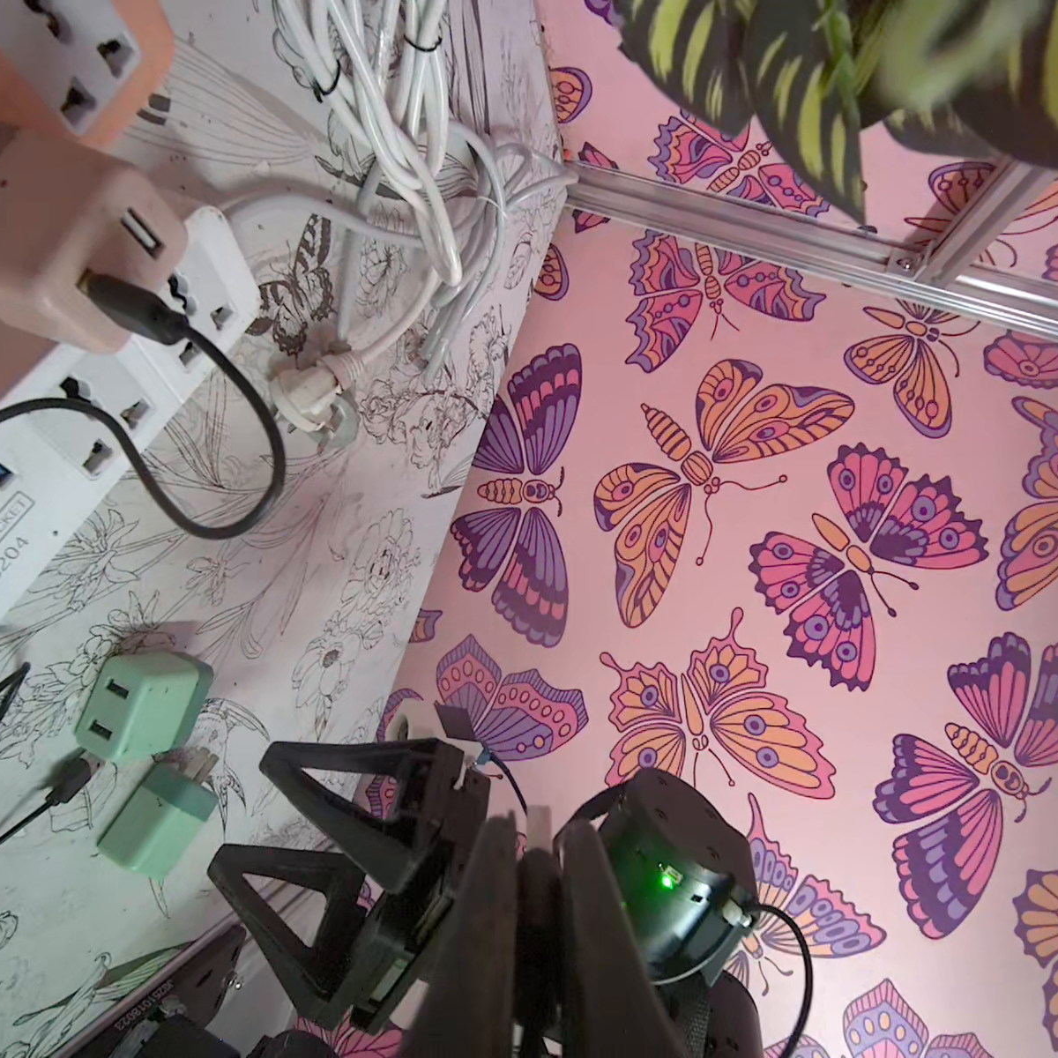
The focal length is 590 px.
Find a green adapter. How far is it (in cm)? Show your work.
Pixel: (149, 689)
Opposite edges: (95, 685), (191, 727)
Apparent size = √((191 - 95)² + (727 - 685)²) = 105 px
Real size ≈ 4.7 cm
Depth = focal length × real size / apparent size = 590 × 4.7 / 105 = 26.4 cm
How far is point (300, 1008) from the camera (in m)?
0.266
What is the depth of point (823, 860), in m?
0.597
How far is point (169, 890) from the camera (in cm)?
38.2
